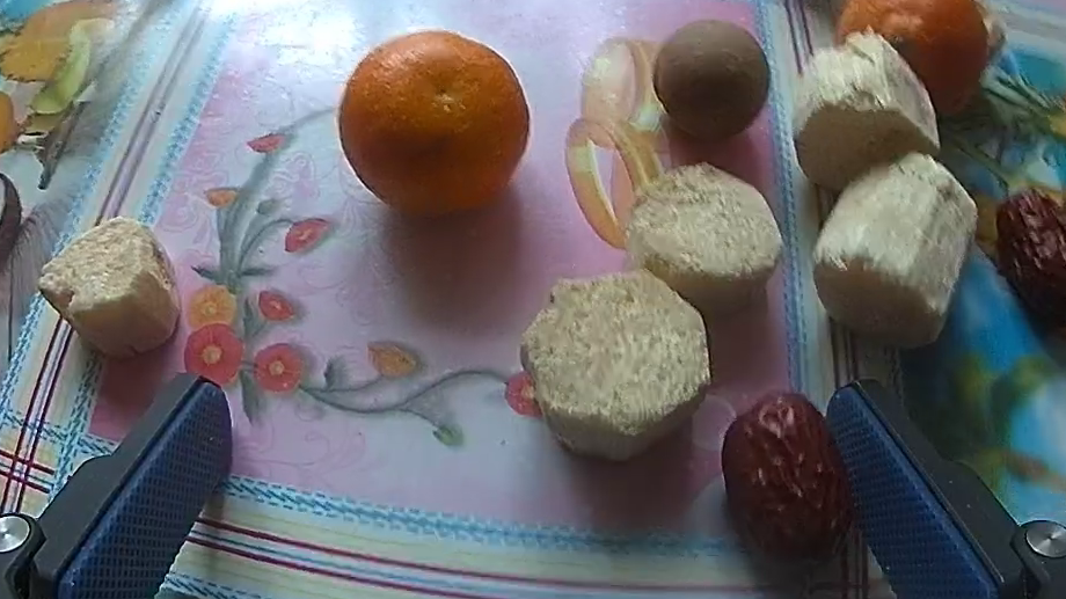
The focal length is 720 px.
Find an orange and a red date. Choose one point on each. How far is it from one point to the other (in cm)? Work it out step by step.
Orange: at (433, 118), depth ~ 11.5 cm
Red date: at (787, 489), depth ~ 9.4 cm
Offset in the image plane ~ 7.8 cm
Depth offset = 11.5 - 9.4 = 2.1 cm
Total distance = sqrt(offset in the image plane**2 + depth offset**2) = sqrt(7.8**2 + 2.1**2) = 8.1 cm
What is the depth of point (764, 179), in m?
0.139
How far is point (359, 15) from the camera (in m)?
0.165
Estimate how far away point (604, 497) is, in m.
0.106
